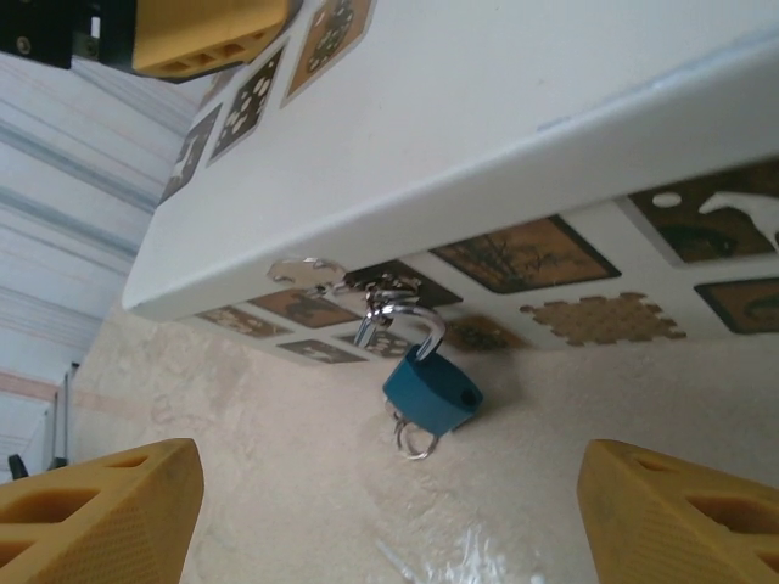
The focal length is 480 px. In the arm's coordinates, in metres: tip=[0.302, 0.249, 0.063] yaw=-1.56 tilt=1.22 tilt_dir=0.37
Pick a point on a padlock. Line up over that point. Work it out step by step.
Padlock: at (432, 392)
Where the gripper would land: (528, 501)
Gap right in the image: about -0.011 m
Gap up in the image: about 0.026 m
Image right, in the arm's axes = (cos(yaw), sin(yaw)) = (cos(-1.56), sin(-1.56)) = (0.011, -1.000)
Image up, in the arm's axes = (-sin(yaw), cos(yaw)) = (1.000, 0.011)
Move = gap right * image right + gap up * image up = -0.011 * (0.011, -1.000) + 0.026 * (1.000, 0.011) = (0.026, 0.011) m
New position = tip + move = (0.302, 0.249) + (0.026, 0.011) = (0.328, 0.260) m
Distance to move = sqrt(0.026^2 + 0.011^2) = 0.028 m
Lined up to begin with (within 0.02 m)? 0.028 >= 0.02, so no
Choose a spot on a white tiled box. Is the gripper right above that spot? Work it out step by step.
White tiled box: at (548, 110)
Where the gripper would land: (528, 501)
Gap right in the image: about 0.056 m
Gap up in the image: about 0.024 m
Image right, in the arm's axes = (cos(yaw), sin(yaw)) = (cos(-1.56), sin(-1.56)) = (0.011, -1.000)
Image up, in the arm's axes = (-sin(yaw), cos(yaw)) = (1.000, 0.011)
Move = gap right * image right + gap up * image up = 0.056 * (0.011, -1.000) + 0.024 * (1.000, 0.011) = (0.025, -0.056) m
New position = tip + move = (0.302, 0.249) + (0.025, -0.056) = (0.327, 0.193) m
Distance to move = sqrt(0.025^2 + (-0.056)^2) = 0.061 m
Lined up (within 0.02 m)? 0.061 >= 0.02, so no
